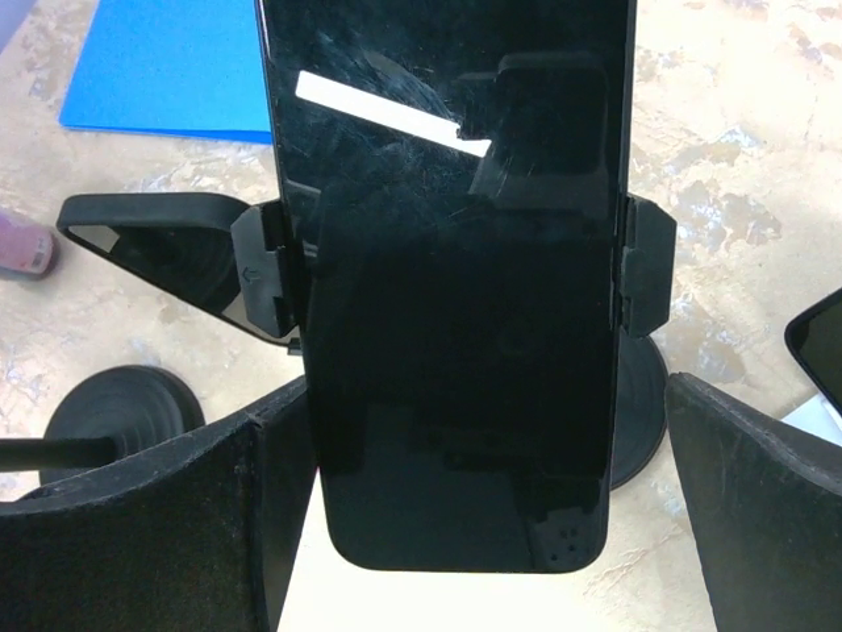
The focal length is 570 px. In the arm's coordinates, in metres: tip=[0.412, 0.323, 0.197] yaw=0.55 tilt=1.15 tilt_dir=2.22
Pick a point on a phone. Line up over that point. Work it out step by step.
Phone: at (461, 263)
Where the gripper would land: (496, 383)
Gap right in the image ≈ 0.001 m
Gap up in the image ≈ 0.018 m
Image right, in the arm's axes = (cos(yaw), sin(yaw)) = (cos(0.55), sin(0.55)) = (0.853, 0.523)
Image up, in the arm's axes = (-sin(yaw), cos(yaw)) = (-0.523, 0.853)
Move = gap right * image right + gap up * image up = 0.001 * (0.853, 0.523) + 0.018 * (-0.523, 0.853) = (-0.009, 0.016) m
New position = tip + move = (0.412, 0.323) + (-0.009, 0.016) = (0.403, 0.339) m
Distance to move = sqrt((-0.009)^2 + 0.016^2) = 0.018 m
Already lined up (within 0.02 m)? 0.018 < 0.02, so yes
